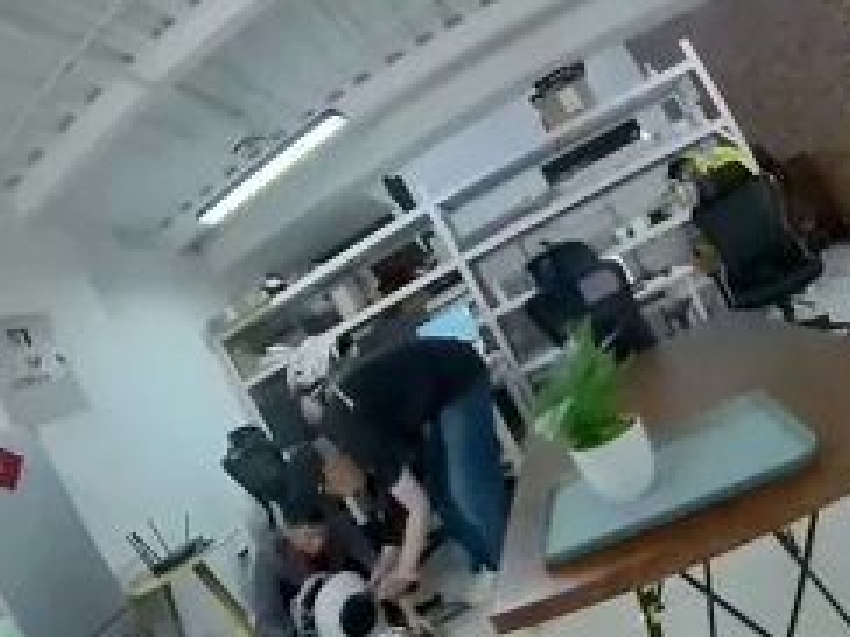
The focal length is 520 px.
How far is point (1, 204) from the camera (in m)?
2.283
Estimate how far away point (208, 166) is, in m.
3.400
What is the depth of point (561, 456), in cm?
91.2
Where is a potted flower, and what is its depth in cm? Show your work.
Location: (613, 456)
Edge pixels: (556, 365), (652, 481)
Apparent size = sqrt((652 - 556)**2 + (481 - 365)**2) = 151 px
True size ~ 17.7 cm
Distance from the camera = focal length * true size / apparent size = 520 * 17.7 / 151 = 61.0 cm
